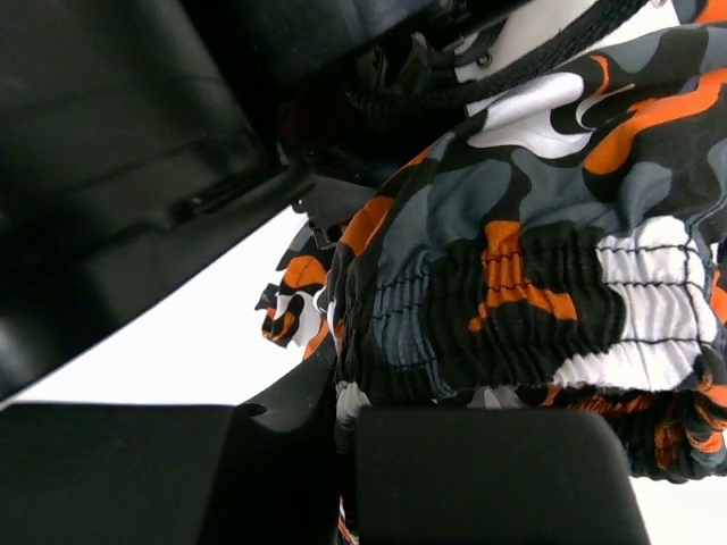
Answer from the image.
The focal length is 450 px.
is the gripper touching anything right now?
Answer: Yes, the dark fingers at the bottom look to be up against the patterned fabric.
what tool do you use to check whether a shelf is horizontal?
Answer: a spirit level
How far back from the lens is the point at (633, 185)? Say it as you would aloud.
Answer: Eight centimetres
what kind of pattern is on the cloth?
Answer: It has a camouflage pattern in orange, black, grey and white.
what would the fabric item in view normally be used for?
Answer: It looks like a piece of clothing with an elastic band, so it's meant to be worn.
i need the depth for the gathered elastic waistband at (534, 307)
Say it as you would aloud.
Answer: Eight centimetres
